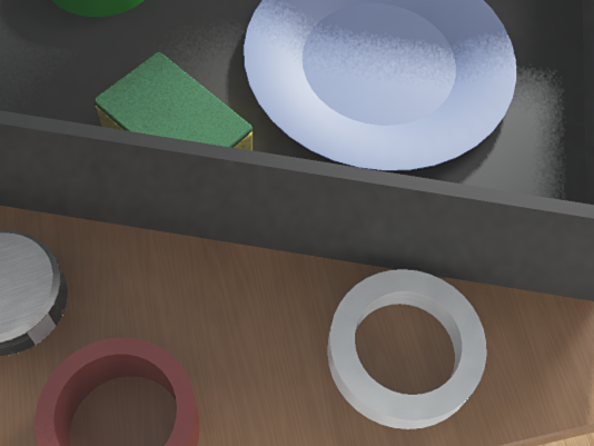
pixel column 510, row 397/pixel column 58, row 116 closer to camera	Pixel column 510, row 397
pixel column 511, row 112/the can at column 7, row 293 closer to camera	The can at column 7, row 293
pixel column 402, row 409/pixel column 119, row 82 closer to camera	Pixel column 402, row 409
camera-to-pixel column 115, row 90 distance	0.637 m
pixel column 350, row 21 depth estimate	0.724 m
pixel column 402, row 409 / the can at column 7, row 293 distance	0.281 m
